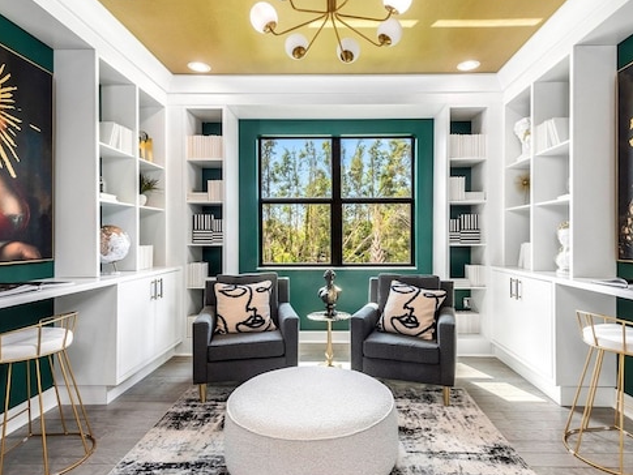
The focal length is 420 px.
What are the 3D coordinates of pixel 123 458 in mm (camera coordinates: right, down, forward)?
(-1061, 1219, 2353)

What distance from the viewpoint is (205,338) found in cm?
314

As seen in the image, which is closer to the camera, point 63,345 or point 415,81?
point 63,345

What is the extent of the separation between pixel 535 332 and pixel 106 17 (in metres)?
4.09

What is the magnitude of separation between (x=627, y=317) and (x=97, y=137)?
410cm

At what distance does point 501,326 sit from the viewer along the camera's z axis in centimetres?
405

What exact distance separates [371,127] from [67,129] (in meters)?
3.12

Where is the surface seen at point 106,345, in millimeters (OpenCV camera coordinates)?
(-1546, 796, 3175)

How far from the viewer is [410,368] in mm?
3087

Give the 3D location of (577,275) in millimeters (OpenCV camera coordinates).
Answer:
(1919, 283, 3037)

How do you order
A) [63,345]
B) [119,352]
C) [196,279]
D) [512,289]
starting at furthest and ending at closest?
[196,279], [512,289], [119,352], [63,345]

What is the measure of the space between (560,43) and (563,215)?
1408 mm

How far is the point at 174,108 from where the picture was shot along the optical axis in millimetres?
4484

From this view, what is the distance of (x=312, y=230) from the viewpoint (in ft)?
16.8

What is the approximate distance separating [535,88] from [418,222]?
187 centimetres

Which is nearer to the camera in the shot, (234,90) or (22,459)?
(22,459)

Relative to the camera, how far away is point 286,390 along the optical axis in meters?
2.19

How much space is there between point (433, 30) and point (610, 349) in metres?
2.57

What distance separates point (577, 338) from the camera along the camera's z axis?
307cm

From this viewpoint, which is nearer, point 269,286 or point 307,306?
point 269,286

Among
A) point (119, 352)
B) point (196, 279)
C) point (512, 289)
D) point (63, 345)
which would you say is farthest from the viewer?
point (196, 279)

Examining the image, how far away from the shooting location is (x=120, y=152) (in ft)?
11.7

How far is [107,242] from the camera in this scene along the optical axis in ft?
11.2
